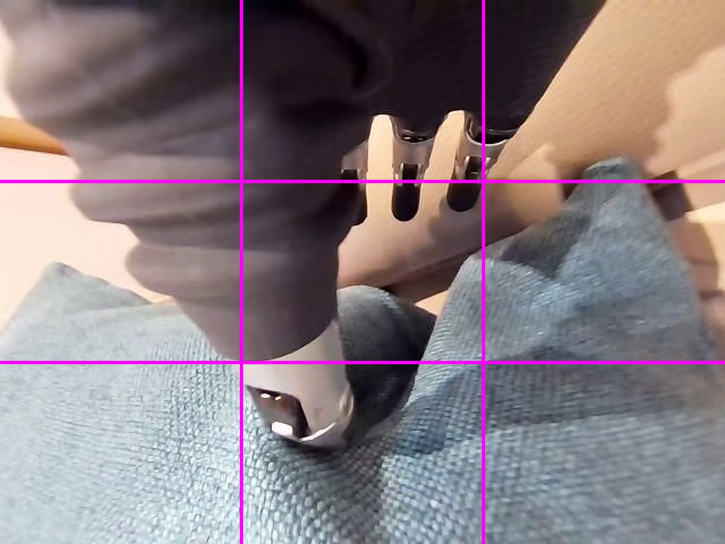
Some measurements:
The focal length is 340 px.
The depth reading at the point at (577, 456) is 72 mm.
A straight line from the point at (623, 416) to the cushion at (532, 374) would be 20 mm long.
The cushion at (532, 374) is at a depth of 86 mm.
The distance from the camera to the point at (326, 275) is 61 mm.
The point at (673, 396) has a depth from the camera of 81 mm.
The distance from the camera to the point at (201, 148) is 42 mm.
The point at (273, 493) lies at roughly 74 mm from the camera.
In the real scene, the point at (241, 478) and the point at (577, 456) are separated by 74 mm, point to point.
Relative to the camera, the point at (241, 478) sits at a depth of 79 mm.
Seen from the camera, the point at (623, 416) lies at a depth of 77 mm.
